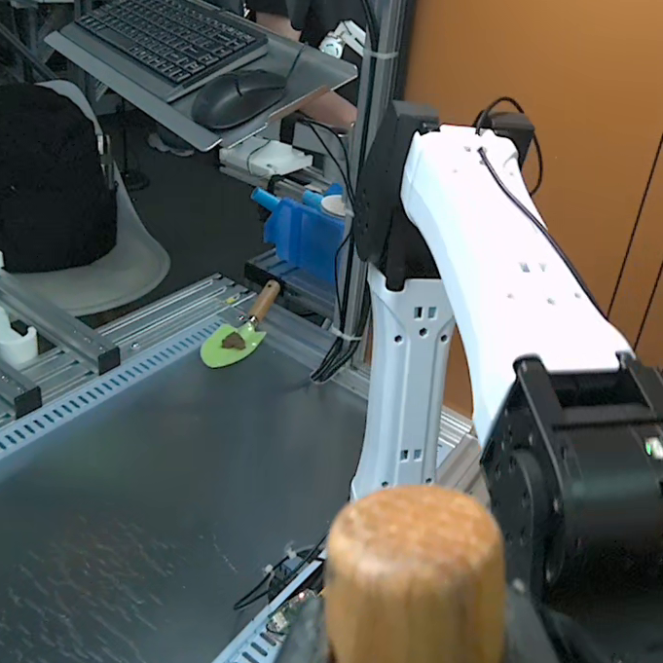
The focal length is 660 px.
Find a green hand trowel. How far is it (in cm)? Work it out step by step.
Position in the image: (228, 348)
Endpoints: (209, 366), (277, 298)
Apparent span = sqrt((277 - 209)^2 + (366 - 298)^2) = 96 px
True span ≈ 14.7 cm
Depth = focal length * true span / apparent span = 660 * 14.7 / 96 = 101.1 cm
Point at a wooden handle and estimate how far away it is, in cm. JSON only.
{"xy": [416, 546], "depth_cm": 7.0}
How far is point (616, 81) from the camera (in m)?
0.665
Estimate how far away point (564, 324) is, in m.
0.299
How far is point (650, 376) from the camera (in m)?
0.286
